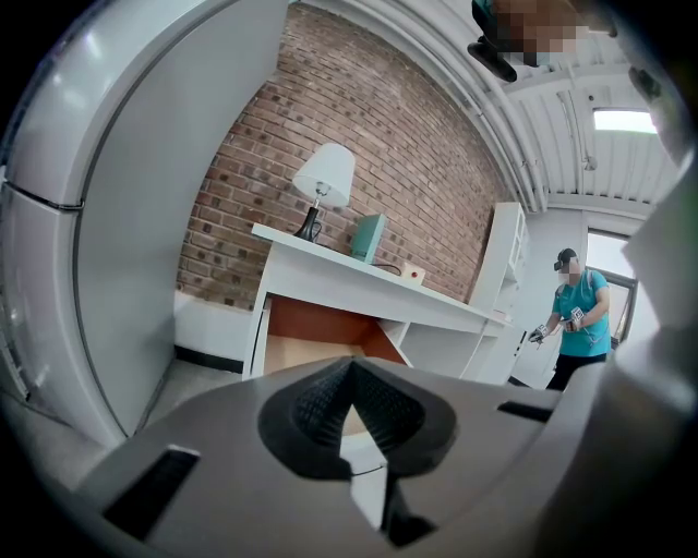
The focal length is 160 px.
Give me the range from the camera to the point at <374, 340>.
approximately 390 mm

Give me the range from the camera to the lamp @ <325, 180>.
approximately 438 mm

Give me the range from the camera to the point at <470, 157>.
approximately 1055 mm

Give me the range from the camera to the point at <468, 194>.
approximately 1126 mm

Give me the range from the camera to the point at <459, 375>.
approximately 598 mm

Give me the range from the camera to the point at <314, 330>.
approximately 364 mm

